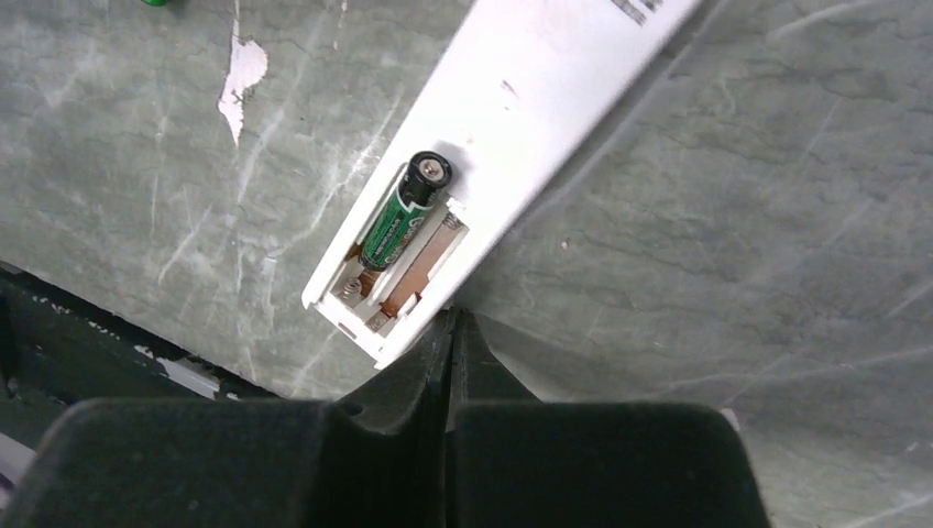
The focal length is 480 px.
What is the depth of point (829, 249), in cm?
11.1
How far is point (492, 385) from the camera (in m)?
0.086
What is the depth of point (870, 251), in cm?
10.8
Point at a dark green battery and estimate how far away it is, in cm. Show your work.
Pixel: (429, 173)
Opposite edges: (387, 201), (421, 223)
Size in pixels = sqrt((421 - 387)^2 + (223 - 201)^2) = 40 px
True size ≈ 1.0 cm
Distance from the camera = focal length * true size / size in pixels = 480 * 1.0 / 40 = 12.0 cm
